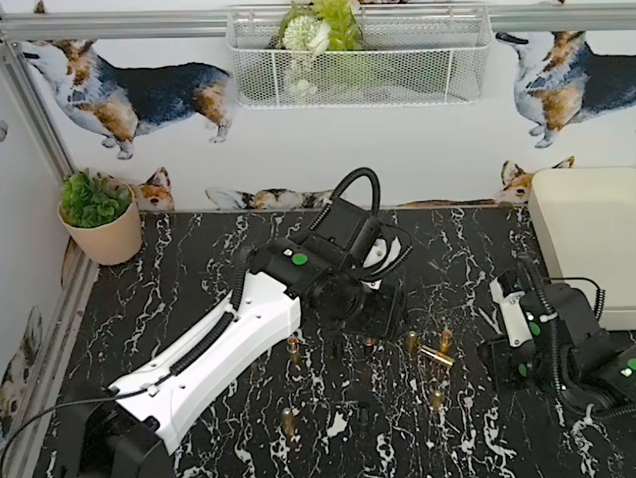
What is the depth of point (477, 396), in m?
0.97
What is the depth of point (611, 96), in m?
1.09
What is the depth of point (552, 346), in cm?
60.3
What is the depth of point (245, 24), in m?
0.92
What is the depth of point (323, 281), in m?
0.58
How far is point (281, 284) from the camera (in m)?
0.56
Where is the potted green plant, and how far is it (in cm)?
(101, 212), 105.1 cm
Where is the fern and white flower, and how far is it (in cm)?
(320, 31), 82.9 cm
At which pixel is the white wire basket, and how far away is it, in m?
(300, 54), 0.859 m
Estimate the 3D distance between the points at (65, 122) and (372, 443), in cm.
80.0
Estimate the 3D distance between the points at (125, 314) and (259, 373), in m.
0.29
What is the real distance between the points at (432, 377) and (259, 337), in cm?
52.0
